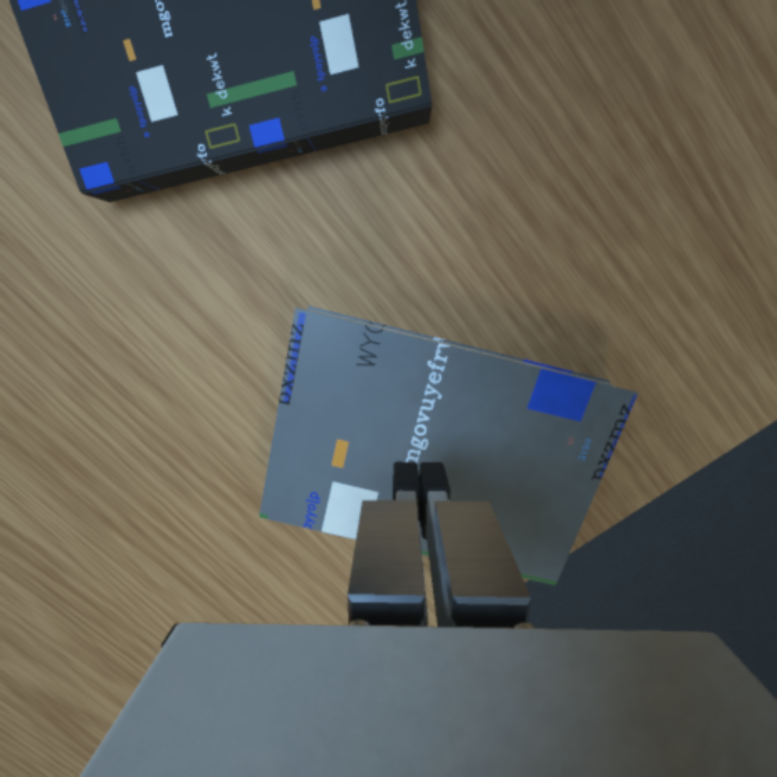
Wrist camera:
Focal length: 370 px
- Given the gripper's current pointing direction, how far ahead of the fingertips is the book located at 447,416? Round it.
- 5 cm.
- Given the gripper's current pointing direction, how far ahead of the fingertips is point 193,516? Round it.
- 8 cm.
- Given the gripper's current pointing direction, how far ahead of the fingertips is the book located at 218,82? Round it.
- 6 cm.
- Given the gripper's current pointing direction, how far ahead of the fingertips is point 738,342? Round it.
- 8 cm.
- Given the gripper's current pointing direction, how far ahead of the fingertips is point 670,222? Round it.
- 8 cm.
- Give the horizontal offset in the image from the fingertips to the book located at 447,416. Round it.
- Approximately 2 cm to the right.
